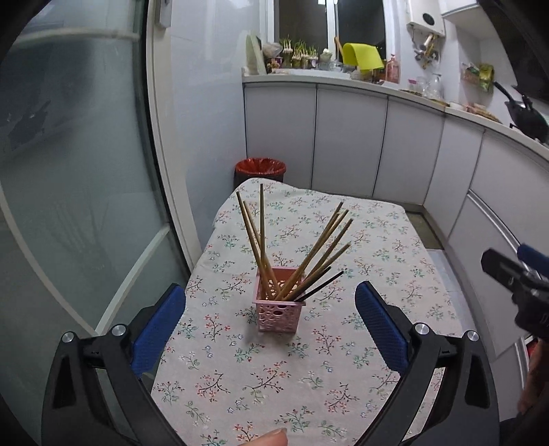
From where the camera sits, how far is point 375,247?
51.3 cm

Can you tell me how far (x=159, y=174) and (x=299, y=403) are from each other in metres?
0.435

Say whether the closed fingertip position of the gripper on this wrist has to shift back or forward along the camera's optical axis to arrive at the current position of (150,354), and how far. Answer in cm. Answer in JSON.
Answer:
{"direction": "back", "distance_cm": 6.4}

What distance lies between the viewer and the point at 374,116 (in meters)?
0.935

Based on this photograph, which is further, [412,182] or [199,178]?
[412,182]

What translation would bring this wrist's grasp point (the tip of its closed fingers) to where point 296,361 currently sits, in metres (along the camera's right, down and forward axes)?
(0.043, 0.184, 0.163)

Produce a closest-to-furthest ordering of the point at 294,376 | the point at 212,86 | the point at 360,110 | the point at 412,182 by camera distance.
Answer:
1. the point at 294,376
2. the point at 212,86
3. the point at 360,110
4. the point at 412,182

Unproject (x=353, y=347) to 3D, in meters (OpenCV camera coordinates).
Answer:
(0.145, 0.210, 0.306)

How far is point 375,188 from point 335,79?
2.256ft

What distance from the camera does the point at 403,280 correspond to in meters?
0.420

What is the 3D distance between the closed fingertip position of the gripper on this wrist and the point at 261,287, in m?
0.202

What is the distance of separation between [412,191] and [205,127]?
1.242 meters

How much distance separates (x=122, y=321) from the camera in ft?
0.794

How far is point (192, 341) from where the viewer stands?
1.027 feet

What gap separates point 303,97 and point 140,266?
1072 millimetres

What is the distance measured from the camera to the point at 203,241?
79.0cm

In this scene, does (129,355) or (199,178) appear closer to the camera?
(129,355)

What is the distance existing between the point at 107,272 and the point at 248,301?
0.264 metres

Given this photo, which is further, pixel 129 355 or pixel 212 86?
pixel 212 86

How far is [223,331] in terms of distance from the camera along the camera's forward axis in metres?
0.338

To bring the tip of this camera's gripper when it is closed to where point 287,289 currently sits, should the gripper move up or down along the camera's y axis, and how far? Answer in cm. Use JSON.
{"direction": "down", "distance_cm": 6.3}

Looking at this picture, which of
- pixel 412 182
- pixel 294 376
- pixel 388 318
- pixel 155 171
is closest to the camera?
pixel 388 318

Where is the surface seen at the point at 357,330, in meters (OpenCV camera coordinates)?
(0.160, 0.191, 0.333)

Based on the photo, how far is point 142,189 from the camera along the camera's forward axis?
309 millimetres

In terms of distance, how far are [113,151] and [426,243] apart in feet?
4.461

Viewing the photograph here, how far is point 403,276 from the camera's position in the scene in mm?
431

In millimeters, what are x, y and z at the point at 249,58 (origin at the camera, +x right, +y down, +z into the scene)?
(-120, -967, 925)
